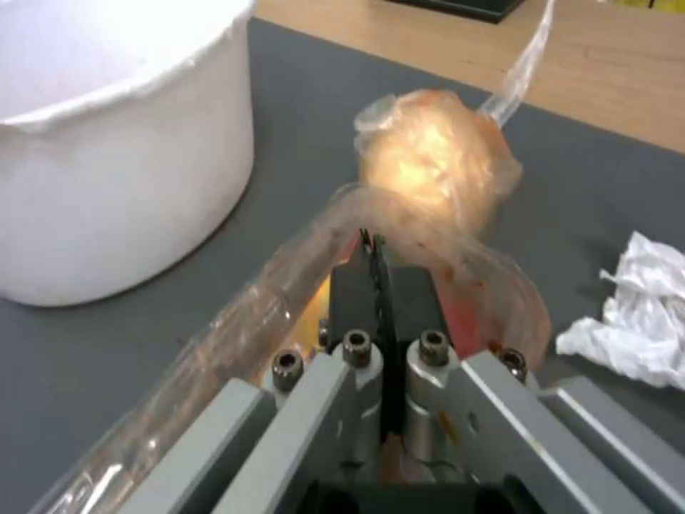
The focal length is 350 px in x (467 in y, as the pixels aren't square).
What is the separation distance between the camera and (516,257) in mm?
201

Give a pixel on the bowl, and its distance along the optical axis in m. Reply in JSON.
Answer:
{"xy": [107, 143], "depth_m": 0.159}

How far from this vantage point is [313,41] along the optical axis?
0.428 meters

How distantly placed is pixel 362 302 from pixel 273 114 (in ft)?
0.829

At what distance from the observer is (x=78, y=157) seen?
0.154 meters

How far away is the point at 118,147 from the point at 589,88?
0.372 metres

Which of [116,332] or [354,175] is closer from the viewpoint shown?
[116,332]

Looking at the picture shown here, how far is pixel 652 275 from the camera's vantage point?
0.155 meters

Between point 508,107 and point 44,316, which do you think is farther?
point 508,107

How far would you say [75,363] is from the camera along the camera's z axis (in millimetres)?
184

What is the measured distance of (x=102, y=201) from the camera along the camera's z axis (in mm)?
172

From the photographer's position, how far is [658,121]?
276 millimetres

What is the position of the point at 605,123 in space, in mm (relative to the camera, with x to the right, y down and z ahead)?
(214, -80, 280)

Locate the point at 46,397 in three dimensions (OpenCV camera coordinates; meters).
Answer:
(-0.151, 0.055, 0.174)

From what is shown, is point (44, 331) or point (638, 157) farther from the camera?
point (638, 157)

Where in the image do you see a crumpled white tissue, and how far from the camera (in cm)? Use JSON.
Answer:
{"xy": [642, 322], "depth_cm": 15.5}

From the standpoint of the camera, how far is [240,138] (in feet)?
0.771

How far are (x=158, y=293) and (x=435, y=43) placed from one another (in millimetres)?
363
